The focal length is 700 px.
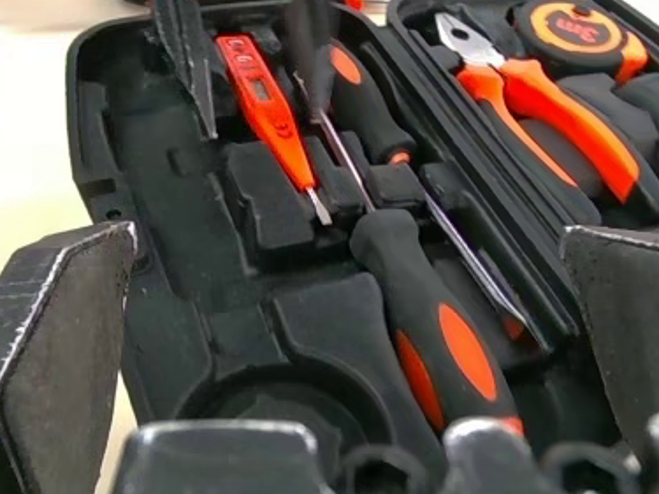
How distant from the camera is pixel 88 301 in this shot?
0.263 feet

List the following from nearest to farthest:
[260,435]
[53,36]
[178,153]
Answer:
[260,435]
[178,153]
[53,36]

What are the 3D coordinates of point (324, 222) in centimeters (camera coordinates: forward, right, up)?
(24.8, -0.2, 0.9)

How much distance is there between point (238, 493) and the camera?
45 millimetres

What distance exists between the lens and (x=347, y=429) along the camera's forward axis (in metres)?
0.197

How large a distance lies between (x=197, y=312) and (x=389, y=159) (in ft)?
0.342

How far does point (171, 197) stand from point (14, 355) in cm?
20.8

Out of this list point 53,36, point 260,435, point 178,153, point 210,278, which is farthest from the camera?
point 53,36

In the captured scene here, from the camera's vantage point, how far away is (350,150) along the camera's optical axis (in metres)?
0.275

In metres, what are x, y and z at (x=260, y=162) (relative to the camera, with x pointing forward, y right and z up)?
(0.259, -0.026, 0.032)

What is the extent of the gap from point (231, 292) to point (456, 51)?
0.550 ft

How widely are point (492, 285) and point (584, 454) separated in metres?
0.189

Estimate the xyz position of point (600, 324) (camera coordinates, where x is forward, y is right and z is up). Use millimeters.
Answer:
(93, 36, -10)

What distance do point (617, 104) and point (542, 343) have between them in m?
0.137

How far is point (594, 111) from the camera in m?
0.295

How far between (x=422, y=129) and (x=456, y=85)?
0.088 feet

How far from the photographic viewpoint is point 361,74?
295mm

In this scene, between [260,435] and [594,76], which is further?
[594,76]

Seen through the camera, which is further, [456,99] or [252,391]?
[456,99]

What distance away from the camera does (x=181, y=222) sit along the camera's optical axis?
0.839 feet

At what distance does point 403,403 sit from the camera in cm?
19.8

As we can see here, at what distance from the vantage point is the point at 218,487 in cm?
4.6

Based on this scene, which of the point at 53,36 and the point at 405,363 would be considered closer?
the point at 405,363
